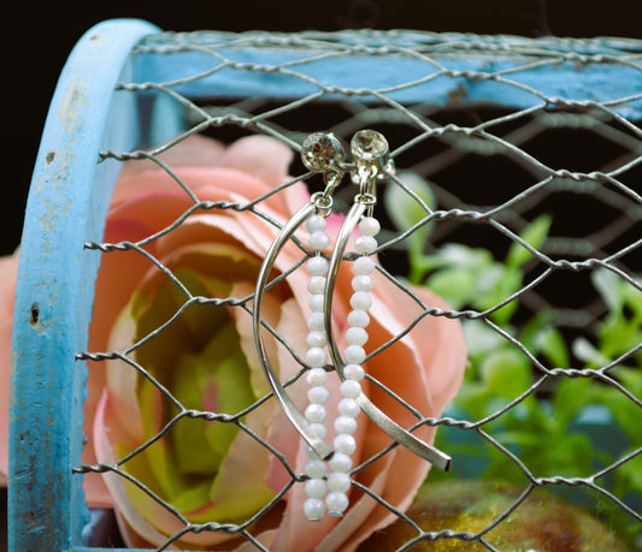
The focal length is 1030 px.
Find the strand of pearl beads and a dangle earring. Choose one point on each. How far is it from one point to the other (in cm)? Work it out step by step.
Strand of pearl beads: pixel (316, 368), depth: about 18.6 cm
Dangle earring: pixel (322, 328), depth: about 18.8 cm
Offset across the image: about 0.7 cm
Depth offset = 18.8 - 18.6 = 0.2 cm
Straight-line distance = sqrt(offset across the image^2 + depth offset^2) = sqrt(0.7^2 + 0.2^2) = 0.7 cm
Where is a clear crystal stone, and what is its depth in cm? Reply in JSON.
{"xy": [322, 152], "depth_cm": 18.9}
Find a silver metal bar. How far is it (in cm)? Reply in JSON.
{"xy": [339, 361], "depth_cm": 18.6}
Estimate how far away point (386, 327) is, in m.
0.193
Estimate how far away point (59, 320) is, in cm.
18.5
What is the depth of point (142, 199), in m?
0.208
